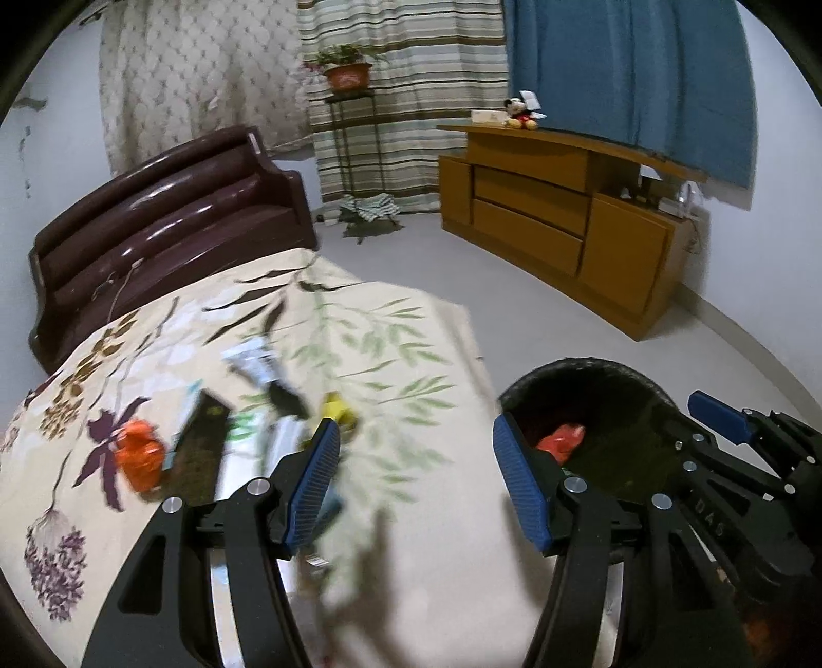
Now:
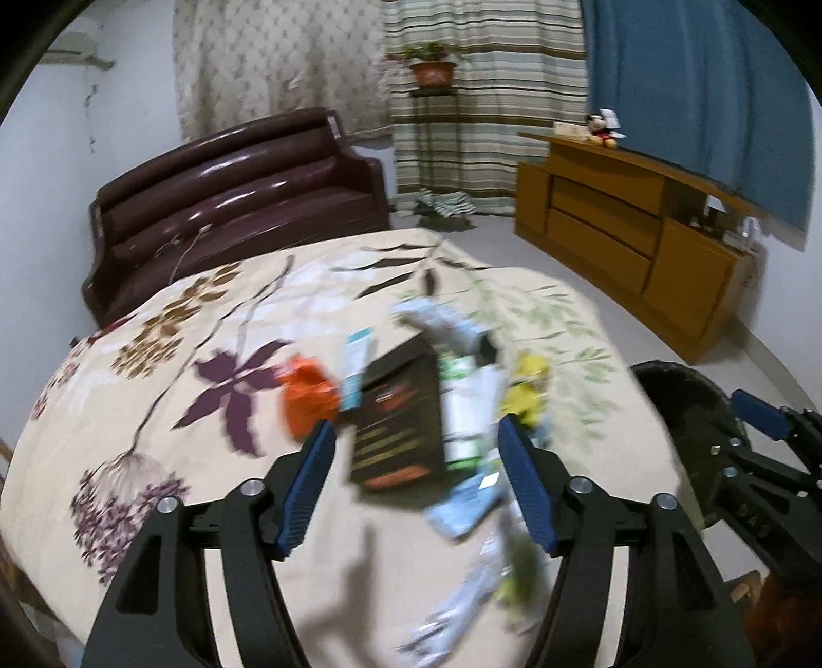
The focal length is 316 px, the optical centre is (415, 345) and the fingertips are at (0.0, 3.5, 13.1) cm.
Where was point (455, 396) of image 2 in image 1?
[232, 460]
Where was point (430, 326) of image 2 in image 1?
[247, 373]
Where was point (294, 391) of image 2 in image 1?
[119, 456]
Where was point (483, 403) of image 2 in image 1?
[269, 463]
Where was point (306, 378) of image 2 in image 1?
[133, 443]
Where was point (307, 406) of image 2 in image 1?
[133, 470]
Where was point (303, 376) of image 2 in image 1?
[131, 441]
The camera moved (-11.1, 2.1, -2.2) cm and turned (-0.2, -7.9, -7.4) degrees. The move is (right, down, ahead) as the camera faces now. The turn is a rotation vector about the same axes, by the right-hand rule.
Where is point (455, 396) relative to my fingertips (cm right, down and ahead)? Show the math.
In image 1: (232, 460)
Lens distortion: too large to triangulate
Depth by eye ≈ 18.1 cm
Right of the camera = (x - centre x) * depth / focal length = (455 - 415) * 18.1 / 316 = 2.3 cm
Down from the camera = (y - centre y) * depth / focal length = (396 - 345) * 18.1 / 316 = 2.9 cm
Offset = (right, down, depth) - fingertips = (2.3, 2.9, 18.1) - (0.0, 3.5, 13.1) = (2.3, -0.6, 5.0) cm
Between the fingers? no
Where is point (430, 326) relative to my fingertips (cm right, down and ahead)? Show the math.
In image 1: (247, 373)
Lens distortion: too large to triangulate
Depth by eye ≈ 25.3 cm
Right of the camera = (x - centre x) * depth / focal length = (430 - 415) * 25.3 / 316 = 1.2 cm
Down from the camera = (y - centre y) * depth / focal length = (326 - 345) * 25.3 / 316 = -1.5 cm
Offset = (right, down, depth) - fingertips = (1.2, -1.5, 25.3) - (0.0, 3.5, 13.1) = (1.2, -5.0, 12.2) cm
Between the fingers? no
